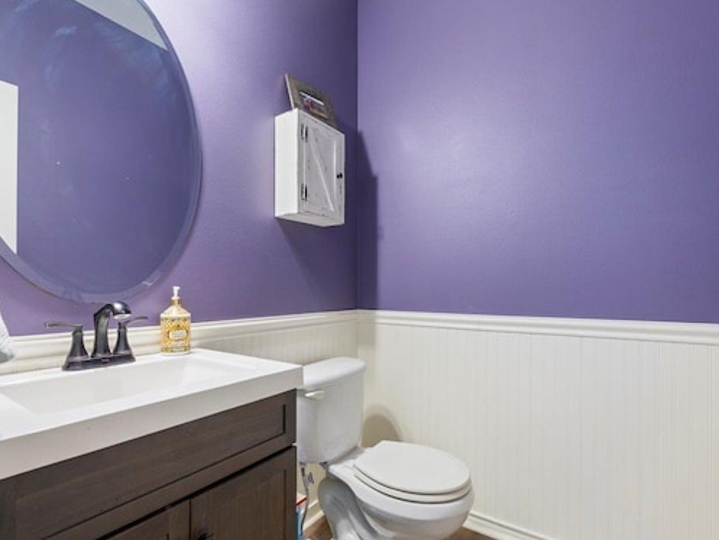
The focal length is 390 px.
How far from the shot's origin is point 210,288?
4.40 feet

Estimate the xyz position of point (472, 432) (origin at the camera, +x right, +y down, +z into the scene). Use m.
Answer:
(0.50, 0.72, 1.74)

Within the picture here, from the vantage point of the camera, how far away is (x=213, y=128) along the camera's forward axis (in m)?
1.38

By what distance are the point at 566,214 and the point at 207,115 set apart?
1.40 meters

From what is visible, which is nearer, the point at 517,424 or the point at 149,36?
the point at 149,36

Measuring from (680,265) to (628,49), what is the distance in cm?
81

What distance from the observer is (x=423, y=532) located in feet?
3.94

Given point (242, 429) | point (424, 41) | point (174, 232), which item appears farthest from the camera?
point (424, 41)

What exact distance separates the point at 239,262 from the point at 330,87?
103 cm

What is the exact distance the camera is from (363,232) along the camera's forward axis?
2082 mm

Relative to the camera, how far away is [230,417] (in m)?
0.81

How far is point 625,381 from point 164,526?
1539mm

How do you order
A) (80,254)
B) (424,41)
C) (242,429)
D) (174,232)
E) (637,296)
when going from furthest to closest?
(424,41) → (637,296) → (174,232) → (80,254) → (242,429)

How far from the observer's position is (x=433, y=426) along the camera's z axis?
1.84 metres

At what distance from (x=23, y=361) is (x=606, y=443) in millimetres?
1870

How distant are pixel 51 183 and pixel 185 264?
1.36 feet

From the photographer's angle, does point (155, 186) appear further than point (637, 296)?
No

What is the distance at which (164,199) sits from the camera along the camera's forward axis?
123cm

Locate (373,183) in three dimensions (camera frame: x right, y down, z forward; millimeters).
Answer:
(69, -448, 2058)

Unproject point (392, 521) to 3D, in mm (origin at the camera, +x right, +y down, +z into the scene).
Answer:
(102, 798, 1225)

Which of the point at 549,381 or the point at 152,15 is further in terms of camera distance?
the point at 549,381

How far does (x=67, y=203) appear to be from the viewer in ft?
3.32

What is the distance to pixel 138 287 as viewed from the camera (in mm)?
1143
